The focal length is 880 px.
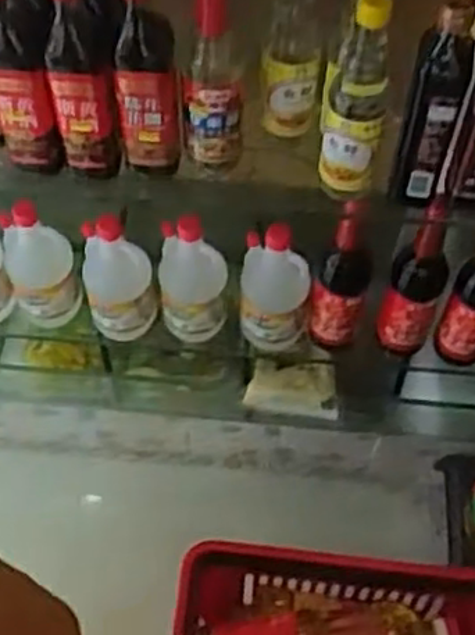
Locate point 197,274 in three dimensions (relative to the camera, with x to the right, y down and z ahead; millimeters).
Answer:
(-51, -56, 1138)

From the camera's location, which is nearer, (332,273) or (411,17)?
(411,17)

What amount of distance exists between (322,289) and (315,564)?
14.87 inches

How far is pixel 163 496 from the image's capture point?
5.383ft

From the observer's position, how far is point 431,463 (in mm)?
1570

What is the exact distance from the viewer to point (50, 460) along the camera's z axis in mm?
1652

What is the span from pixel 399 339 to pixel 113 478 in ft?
2.234

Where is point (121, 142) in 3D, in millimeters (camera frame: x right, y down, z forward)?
(-125, -189, 945)

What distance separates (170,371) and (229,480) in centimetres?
35.6

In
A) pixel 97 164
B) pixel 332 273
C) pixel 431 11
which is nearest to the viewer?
pixel 431 11

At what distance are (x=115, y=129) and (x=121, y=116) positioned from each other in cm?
2.7

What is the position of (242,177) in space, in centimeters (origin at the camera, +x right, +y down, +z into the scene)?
(0.7, -22.6, 141.5)

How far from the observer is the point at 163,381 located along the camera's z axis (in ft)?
4.576

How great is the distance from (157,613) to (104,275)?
2.110 ft

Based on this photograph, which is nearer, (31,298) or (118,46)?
(118,46)

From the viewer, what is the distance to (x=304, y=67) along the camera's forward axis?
924 mm

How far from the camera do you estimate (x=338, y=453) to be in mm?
1555

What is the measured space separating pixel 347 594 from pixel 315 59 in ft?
1.820

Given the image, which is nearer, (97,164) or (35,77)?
(35,77)

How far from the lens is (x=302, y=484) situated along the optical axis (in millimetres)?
1640

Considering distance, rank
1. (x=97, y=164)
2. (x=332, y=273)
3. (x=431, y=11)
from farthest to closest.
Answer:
1. (x=332, y=273)
2. (x=97, y=164)
3. (x=431, y=11)

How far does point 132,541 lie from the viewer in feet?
5.199

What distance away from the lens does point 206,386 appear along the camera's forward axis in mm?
1389
